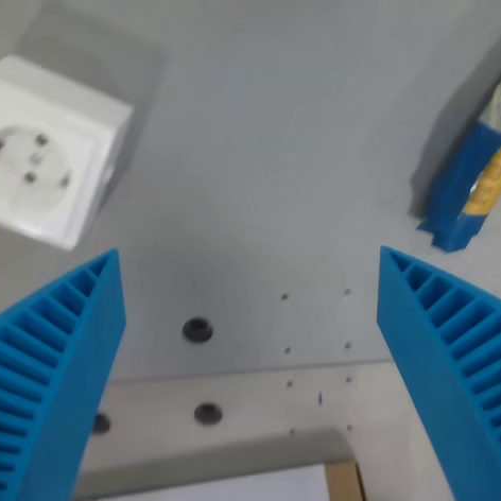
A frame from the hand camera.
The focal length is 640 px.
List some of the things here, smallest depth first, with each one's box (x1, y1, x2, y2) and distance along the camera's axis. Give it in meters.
- metal screw: [183, 317, 213, 344], 0.379 m
- metal screw: [194, 402, 223, 427], 0.405 m
- metal screw: [92, 413, 111, 435], 0.407 m

